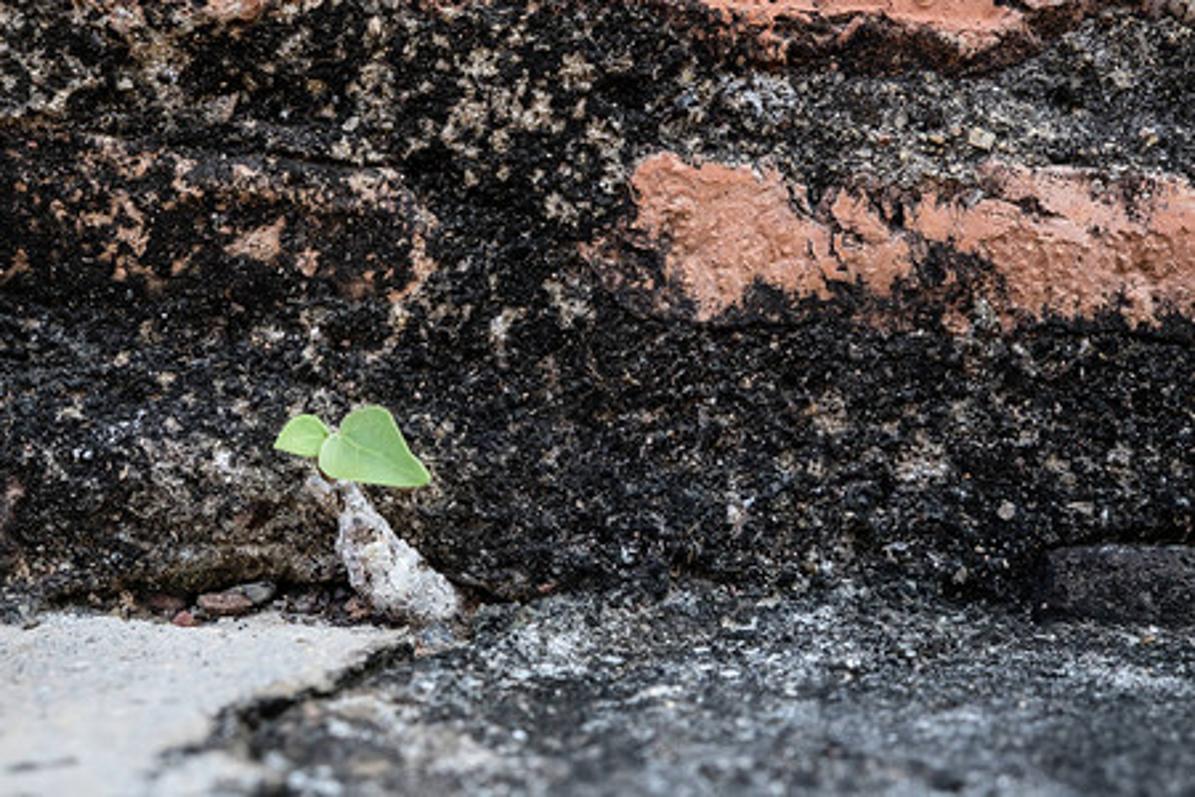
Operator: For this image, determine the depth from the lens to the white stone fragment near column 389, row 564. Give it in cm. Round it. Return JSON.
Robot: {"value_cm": 43}
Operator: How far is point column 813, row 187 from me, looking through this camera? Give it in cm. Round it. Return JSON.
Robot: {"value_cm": 44}
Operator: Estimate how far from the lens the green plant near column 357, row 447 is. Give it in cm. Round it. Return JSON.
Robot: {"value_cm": 42}
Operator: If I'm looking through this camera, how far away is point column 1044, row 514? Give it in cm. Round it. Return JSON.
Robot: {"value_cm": 44}
